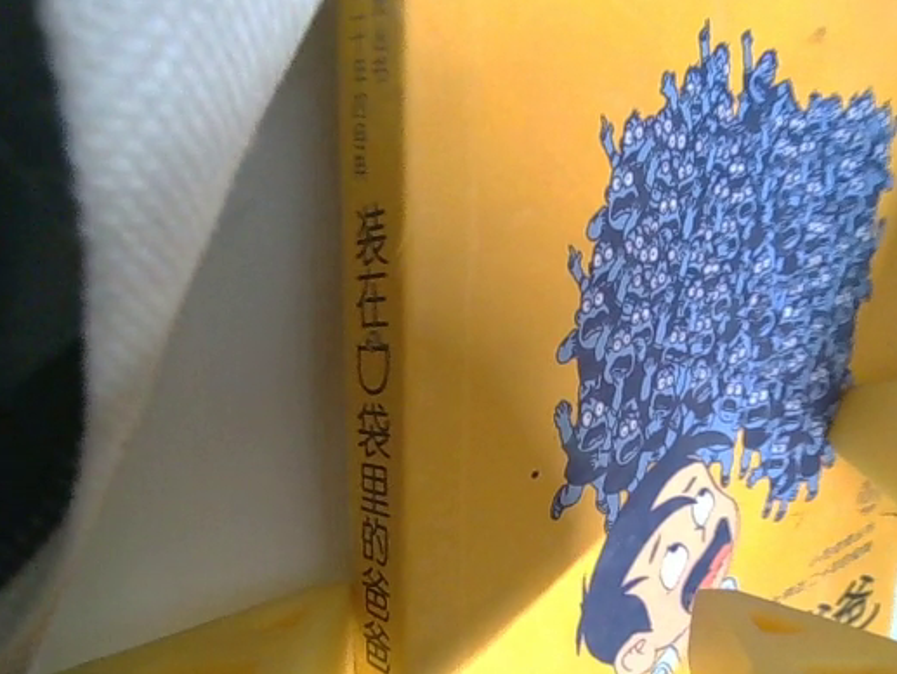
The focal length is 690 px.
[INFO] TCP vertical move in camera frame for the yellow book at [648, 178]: up
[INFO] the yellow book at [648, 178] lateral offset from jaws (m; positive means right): 0.016
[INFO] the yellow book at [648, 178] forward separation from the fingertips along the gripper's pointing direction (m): 0.030
